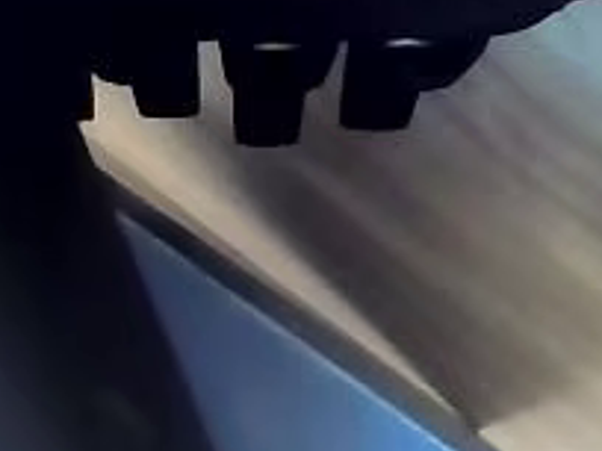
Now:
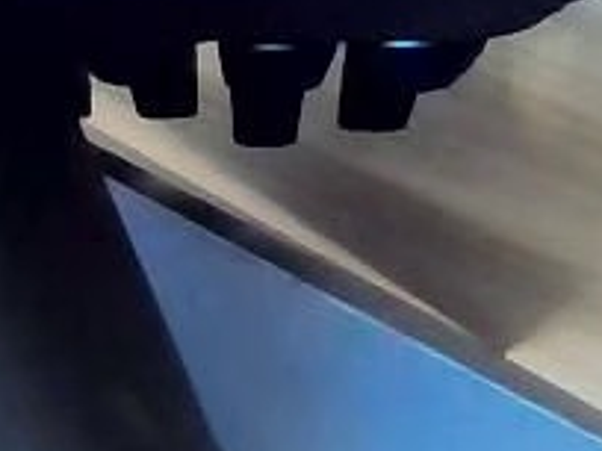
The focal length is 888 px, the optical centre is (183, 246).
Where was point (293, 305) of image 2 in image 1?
moved
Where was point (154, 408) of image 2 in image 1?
on the gripper
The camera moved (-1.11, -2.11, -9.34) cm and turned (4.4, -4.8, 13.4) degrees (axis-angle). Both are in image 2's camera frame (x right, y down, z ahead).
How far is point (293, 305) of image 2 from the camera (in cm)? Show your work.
In image 1: it moved, so can't triangulate
Estimated depth ≈ 10.9 cm
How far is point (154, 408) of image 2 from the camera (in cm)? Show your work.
In image 1: it moves with the camera, so can't triangulate
Estimated depth ≈ 7.4 cm
